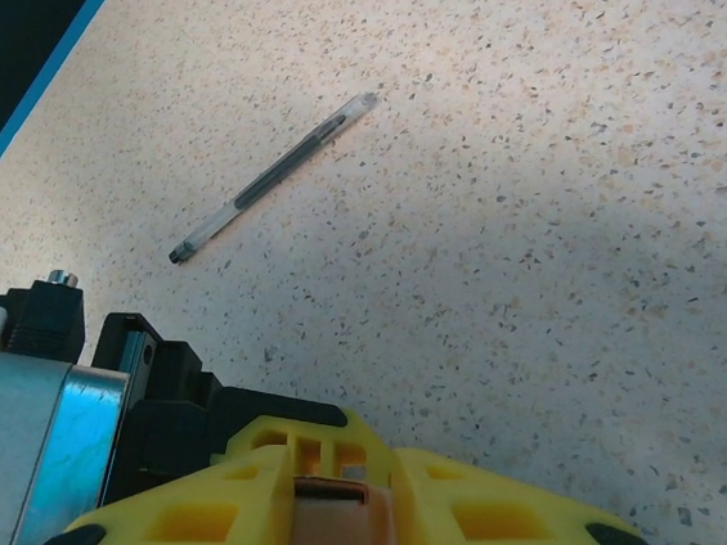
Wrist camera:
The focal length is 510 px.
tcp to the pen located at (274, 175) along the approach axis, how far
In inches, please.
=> Approximately 7.9 inches.
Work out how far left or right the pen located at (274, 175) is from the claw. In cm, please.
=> It comes to 3.4 centimetres to the left.
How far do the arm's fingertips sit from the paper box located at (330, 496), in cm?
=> Around 0.8 centimetres to the paper box located at (330, 496).
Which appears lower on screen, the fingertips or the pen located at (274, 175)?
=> In the photo, the fingertips appear lower than the pen located at (274, 175).
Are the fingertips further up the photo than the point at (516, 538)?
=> Yes.
